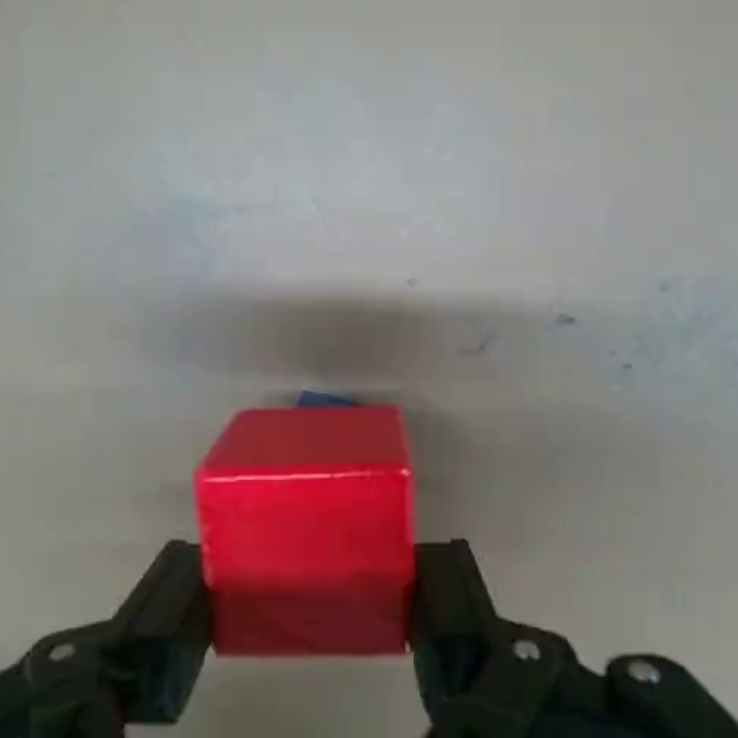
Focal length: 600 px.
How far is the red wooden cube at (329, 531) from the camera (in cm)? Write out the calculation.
Actual size ≈ 4.4 cm
Edges: (199, 531), (414, 531)
Size in the image = 414 - 199 = 215 px
Distance from the camera = focal length × actual size / size in the image = 600 × 4.4 / 215 = 12.3 cm
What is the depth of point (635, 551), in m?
0.25
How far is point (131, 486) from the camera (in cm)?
24.3
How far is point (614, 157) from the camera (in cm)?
21.8
